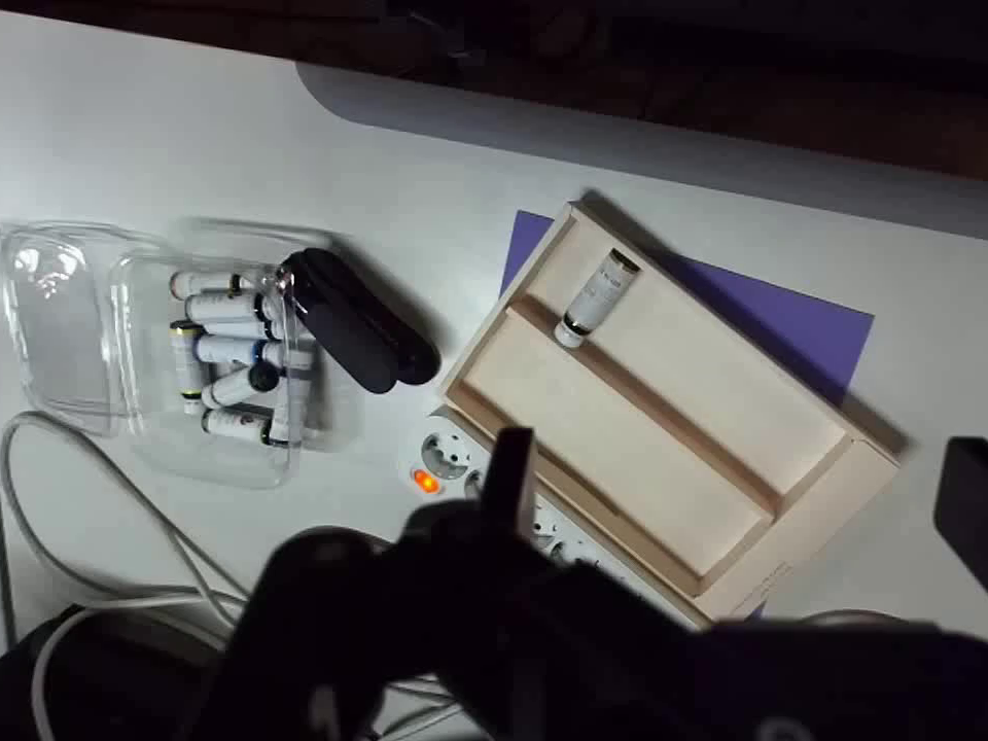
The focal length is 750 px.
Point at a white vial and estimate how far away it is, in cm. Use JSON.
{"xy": [602, 292], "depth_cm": 51.5}
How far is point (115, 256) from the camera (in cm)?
62.7
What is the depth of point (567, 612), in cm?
8.9
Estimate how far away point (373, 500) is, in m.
0.646
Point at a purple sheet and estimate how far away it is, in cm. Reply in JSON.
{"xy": [792, 319], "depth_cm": 51.3}
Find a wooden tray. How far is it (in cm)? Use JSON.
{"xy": [803, 520], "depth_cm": 53.2}
